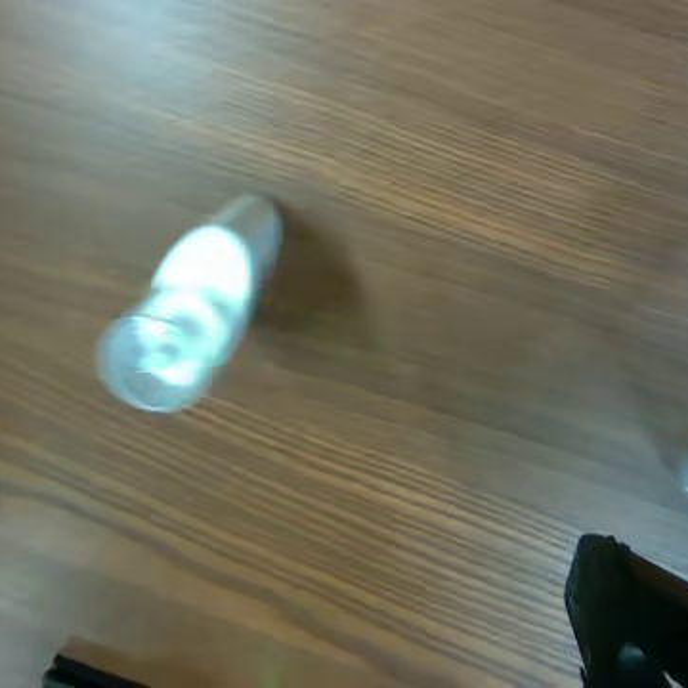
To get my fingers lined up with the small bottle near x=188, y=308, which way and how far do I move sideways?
2.7 cm to the left
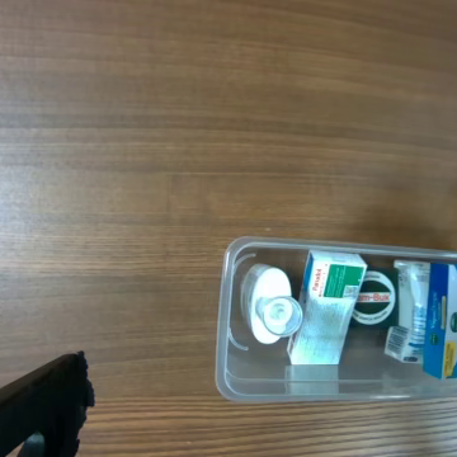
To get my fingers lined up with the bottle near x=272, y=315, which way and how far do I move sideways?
1.5 cm to the left
